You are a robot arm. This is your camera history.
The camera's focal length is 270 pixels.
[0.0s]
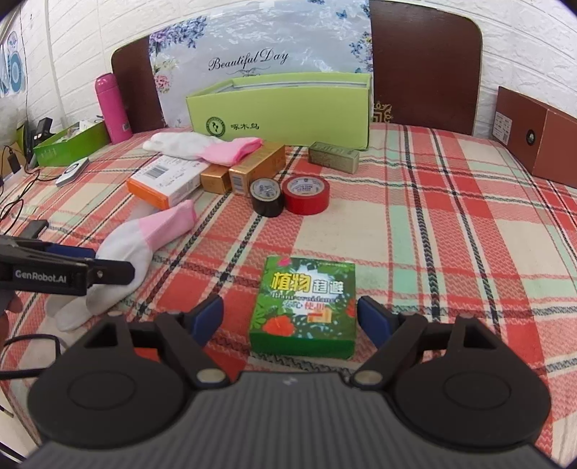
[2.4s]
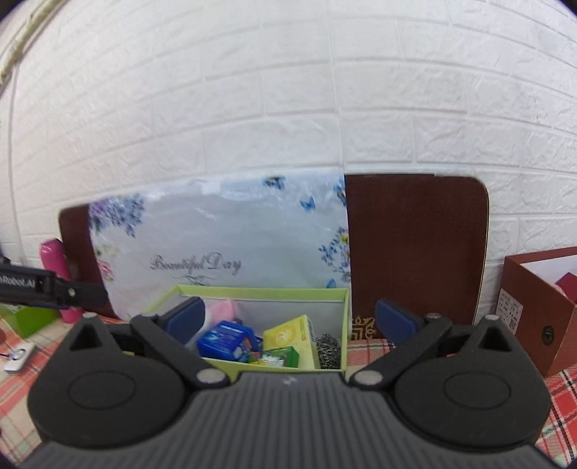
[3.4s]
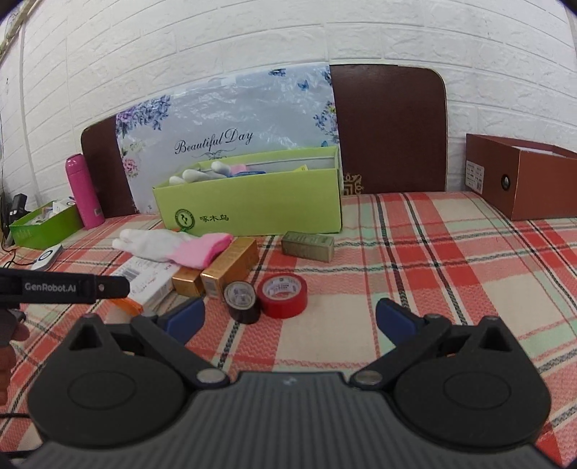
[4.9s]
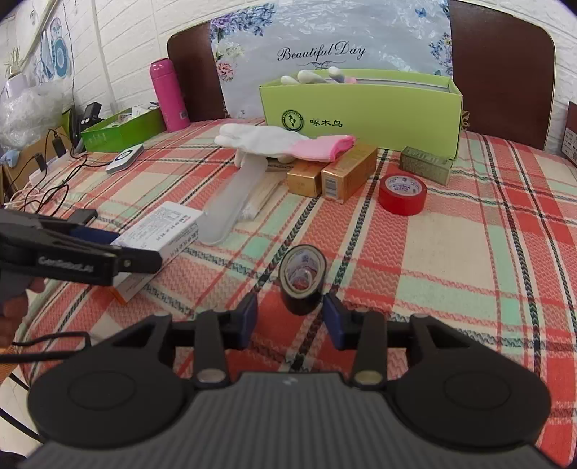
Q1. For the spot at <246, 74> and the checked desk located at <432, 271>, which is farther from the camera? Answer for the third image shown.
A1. The spot at <246, 74>.

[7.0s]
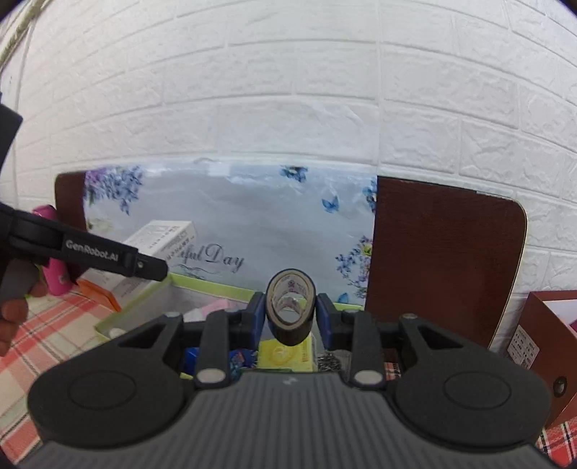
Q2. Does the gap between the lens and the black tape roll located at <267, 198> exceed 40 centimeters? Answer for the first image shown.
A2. No.

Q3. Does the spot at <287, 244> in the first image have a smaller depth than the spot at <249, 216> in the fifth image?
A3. Yes.

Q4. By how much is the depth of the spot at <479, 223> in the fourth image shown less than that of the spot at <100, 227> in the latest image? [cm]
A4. 18.5 centimeters.

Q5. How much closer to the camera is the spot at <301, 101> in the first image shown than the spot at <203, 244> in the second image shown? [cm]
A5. 6.8 centimeters.

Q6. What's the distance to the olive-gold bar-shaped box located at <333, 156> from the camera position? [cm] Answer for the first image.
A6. About 31.0 centimeters.

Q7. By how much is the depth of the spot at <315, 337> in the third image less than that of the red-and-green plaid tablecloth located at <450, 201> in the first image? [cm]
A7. 4.4 centimeters.

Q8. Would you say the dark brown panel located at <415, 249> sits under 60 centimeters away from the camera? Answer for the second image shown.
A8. Yes.

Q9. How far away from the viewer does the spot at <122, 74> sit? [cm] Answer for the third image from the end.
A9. About 46.1 centimeters.

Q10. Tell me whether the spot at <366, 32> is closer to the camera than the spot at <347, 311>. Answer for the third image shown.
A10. No.

